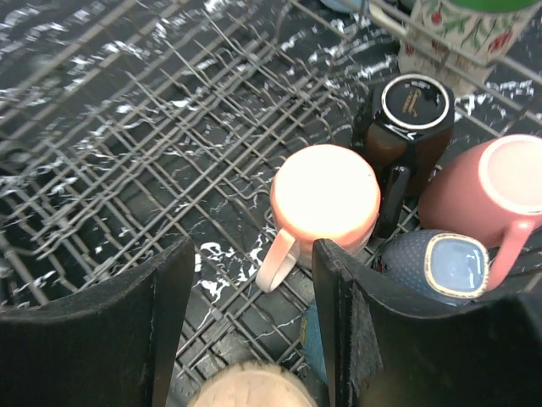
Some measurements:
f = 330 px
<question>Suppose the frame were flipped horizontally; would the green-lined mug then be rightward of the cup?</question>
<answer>no</answer>
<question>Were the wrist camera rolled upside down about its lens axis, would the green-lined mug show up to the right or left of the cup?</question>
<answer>left</answer>
